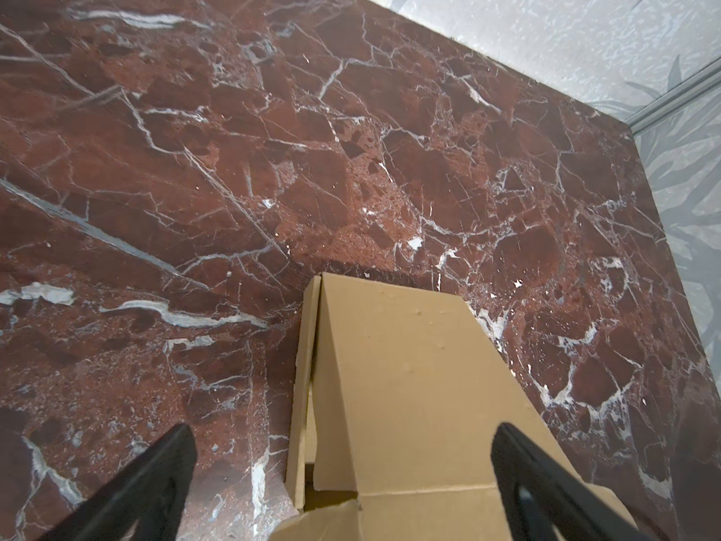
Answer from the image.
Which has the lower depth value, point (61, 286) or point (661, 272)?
point (61, 286)
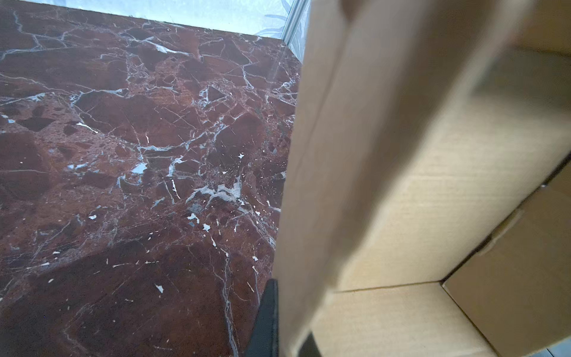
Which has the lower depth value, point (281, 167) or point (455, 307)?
point (455, 307)
